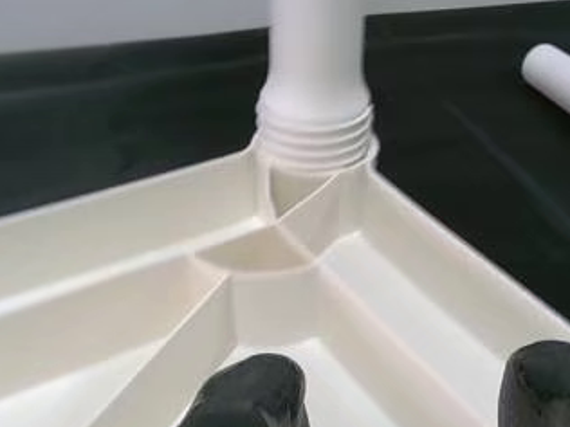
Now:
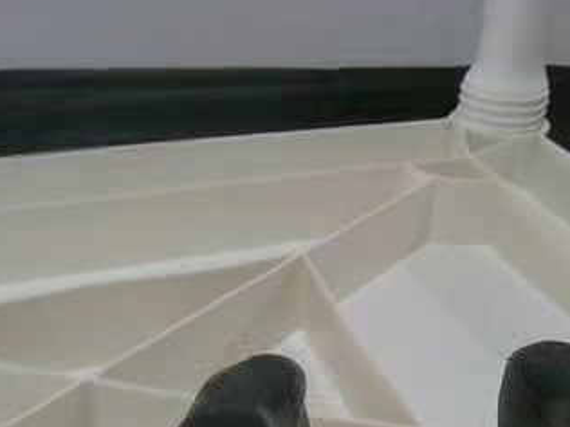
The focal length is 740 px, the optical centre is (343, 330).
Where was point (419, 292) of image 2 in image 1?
out of view
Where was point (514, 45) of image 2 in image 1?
[310, 66]
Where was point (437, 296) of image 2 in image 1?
out of view
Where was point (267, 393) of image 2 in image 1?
on the gripper
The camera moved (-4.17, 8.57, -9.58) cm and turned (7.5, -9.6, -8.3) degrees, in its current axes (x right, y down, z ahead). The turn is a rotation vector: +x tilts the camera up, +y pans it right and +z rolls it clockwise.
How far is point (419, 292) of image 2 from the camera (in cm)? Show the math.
Match in image 1: out of view, so can't triangulate
Estimated depth: about 31.1 cm
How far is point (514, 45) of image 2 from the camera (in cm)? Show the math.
Match in image 1: (310, 66)
Lens distortion: small
Corrected for the turn = (310, 66) rotated by (-7.5, 9.6, 8.3) degrees = (464, 176)
Shift in y = 176 - 45 = 131 px
Pixels from centre = 176 - 330 = -154 px
Depth = (focal length * move down - pixels from centre * move ahead) / shift = (740 * 8.57 - (-154) * (-9.58)) / 131 = (6341.8 - 1475.32) / 131 = 4866.48 / 131 = 37.1 cm
